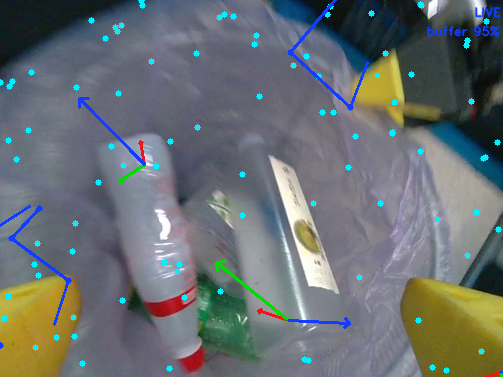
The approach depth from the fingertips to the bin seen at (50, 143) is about 11 centimetres.
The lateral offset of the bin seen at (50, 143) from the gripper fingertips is 11 centimetres left.
